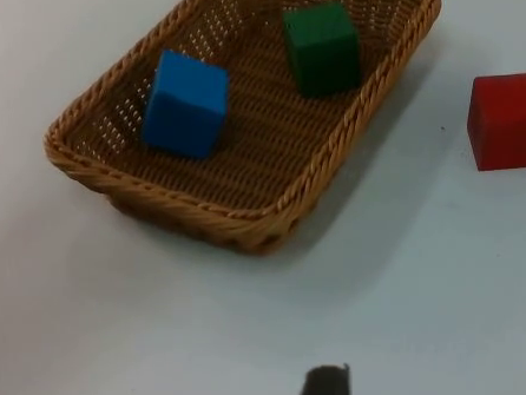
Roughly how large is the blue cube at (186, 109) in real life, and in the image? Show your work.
True size ≈ 6.9 cm
Edges: (174, 152), (200, 61)
Size in pixels = √((200 − 174)² + (152 − 61)²) = 95 px
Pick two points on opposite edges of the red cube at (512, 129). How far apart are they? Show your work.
True size ≈ 6.7 cm
Edges: (508, 76), (515, 167)
Size in pixels = √((515 − 508)² + (167 − 76)²) = 91 px
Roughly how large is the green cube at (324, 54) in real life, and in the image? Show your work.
True size ≈ 6.8 cm
Edges: (314, 6), (332, 92)
Size in pixels = √((332 − 314)² + (92 − 6)²) = 88 px
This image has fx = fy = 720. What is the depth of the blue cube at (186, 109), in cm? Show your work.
Depth = focal length × true size / size in pixels = 720 × 6.9 / 95 = 52.3 cm
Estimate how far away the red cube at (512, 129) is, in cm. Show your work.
Depth = focal length × true size / size in pixels = 720 × 6.7 / 91 = 53.0 cm
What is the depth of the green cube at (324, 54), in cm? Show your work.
Depth = focal length × true size / size in pixels = 720 × 6.8 / 88 = 55.6 cm
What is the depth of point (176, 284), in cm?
48.4
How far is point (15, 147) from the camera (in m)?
0.580
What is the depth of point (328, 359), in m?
0.441
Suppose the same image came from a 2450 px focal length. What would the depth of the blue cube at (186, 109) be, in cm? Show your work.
Depth = focal length × true size / size in pixels = 2450 × 6.9 / 95 = 177.9 cm
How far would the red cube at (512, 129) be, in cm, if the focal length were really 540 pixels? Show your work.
Depth = focal length × true size / size in pixels = 540 × 6.7 / 91 = 39.8 cm
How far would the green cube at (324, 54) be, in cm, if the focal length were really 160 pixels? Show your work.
Depth = focal length × true size / size in pixels = 160 × 6.8 / 88 = 12.4 cm
